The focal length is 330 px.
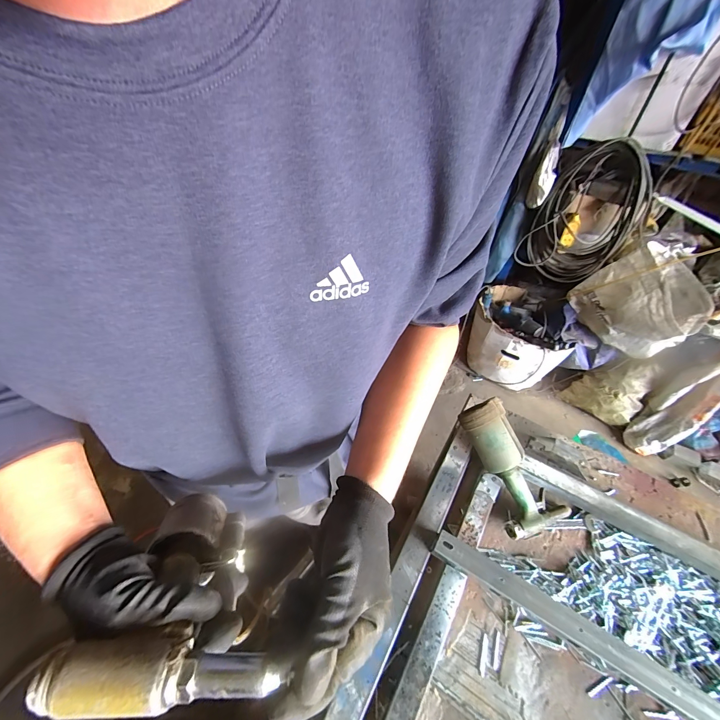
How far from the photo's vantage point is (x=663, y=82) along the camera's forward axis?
1027 mm

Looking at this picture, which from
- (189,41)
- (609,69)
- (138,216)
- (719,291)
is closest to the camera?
(189,41)

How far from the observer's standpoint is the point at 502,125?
0.209 metres

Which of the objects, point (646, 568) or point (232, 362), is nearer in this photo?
point (232, 362)

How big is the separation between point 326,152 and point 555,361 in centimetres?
167.4

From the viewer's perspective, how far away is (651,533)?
66.4 cm

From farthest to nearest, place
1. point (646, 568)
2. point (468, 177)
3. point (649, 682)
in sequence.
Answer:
point (646, 568) > point (649, 682) > point (468, 177)

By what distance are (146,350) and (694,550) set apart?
38.85 inches

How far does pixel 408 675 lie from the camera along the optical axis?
0.523 metres

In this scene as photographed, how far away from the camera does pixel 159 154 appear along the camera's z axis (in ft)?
0.468

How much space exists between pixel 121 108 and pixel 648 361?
6.237 ft

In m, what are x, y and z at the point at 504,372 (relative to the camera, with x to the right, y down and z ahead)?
(0.743, 0.064, 1.683)

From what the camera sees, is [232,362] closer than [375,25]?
No

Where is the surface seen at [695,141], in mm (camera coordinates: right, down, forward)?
(1134, -738, 1107)

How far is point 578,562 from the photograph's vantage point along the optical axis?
2.172ft

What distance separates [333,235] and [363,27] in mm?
93

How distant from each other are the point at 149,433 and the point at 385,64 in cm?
29.6

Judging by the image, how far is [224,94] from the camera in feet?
0.451

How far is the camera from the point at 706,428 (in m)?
1.509

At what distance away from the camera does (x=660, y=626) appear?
0.604 metres

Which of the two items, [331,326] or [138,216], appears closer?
[138,216]

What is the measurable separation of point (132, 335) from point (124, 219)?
68mm

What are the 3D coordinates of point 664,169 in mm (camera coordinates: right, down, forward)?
(1122, -701, 1204)
